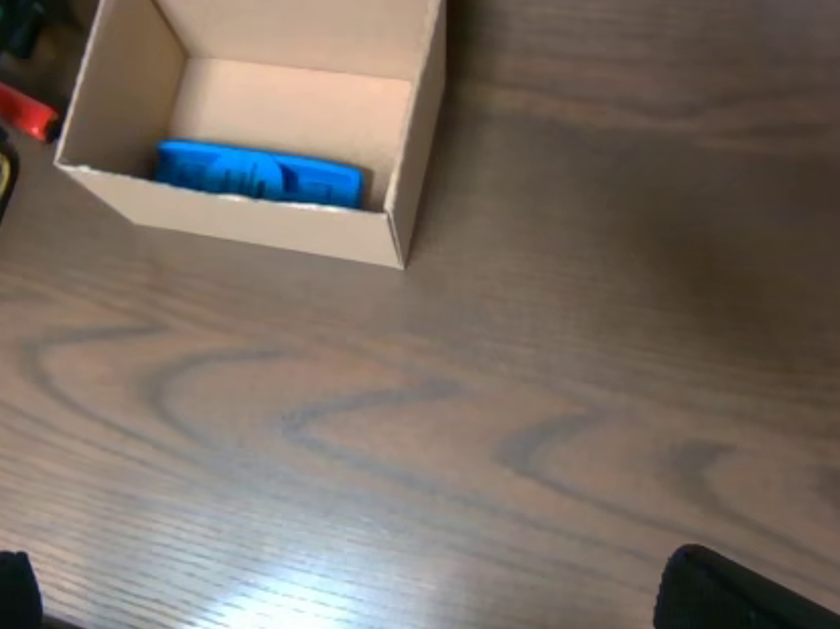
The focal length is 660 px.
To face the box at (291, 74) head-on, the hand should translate 3.8 cm to the left and 6.0 cm up.
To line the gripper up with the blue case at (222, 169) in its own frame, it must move 0.5 cm up.
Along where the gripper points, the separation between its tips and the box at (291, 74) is 42.3 cm.
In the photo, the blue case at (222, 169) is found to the left of the gripper.
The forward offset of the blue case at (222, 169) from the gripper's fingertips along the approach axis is 36.0 cm.
